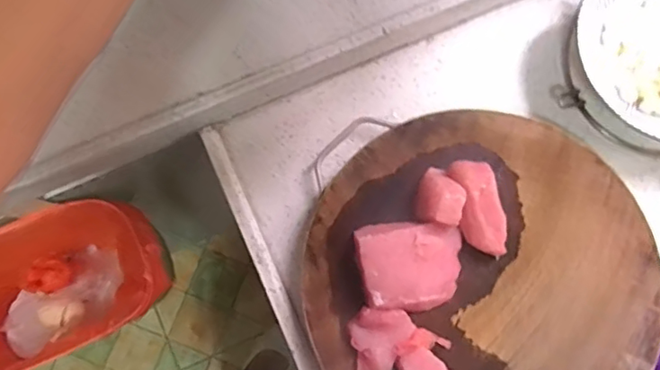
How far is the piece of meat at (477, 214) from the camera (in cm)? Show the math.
Opposite edges: (468, 160), (490, 255)
True size ≈ 8.7 cm
Apparent size = sqrt((490 - 468)^2 + (255 - 160)^2) = 98 px
Focal length ≈ 580 px
Depth = focal length * true size / apparent size = 580 * 8.7 / 98 = 51.5 cm
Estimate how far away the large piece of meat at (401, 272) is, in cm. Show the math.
Opposite edges: (358, 266), (460, 266)
True size ≈ 8.9 cm
Apparent size = 460 - 358 = 102 px
Depth = focal length * true size / apparent size = 580 * 8.9 / 102 = 50.6 cm
